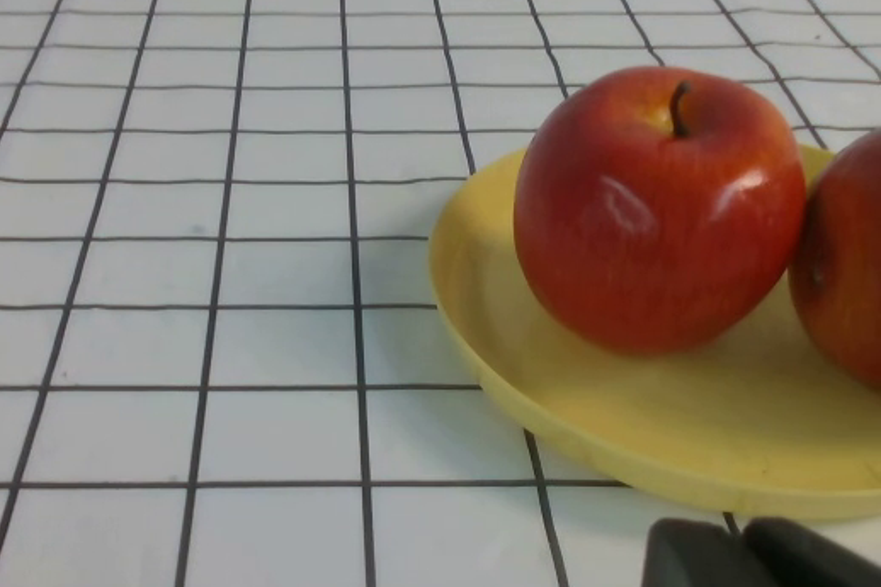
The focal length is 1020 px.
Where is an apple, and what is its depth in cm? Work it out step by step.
Location: (659, 205)
Edges: (516, 200), (801, 222)
Size in pixels = √((801 − 516)² + (222 − 200)²) = 286 px
Physical size ≈ 7.5 cm
Depth = focal length × physical size / size in pixels = 1020 × 7.5 / 286 = 26.7 cm
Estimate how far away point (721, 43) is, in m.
0.492
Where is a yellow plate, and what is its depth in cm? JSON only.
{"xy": [609, 407], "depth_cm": 30.0}
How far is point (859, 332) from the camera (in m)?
0.275
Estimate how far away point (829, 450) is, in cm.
28.7
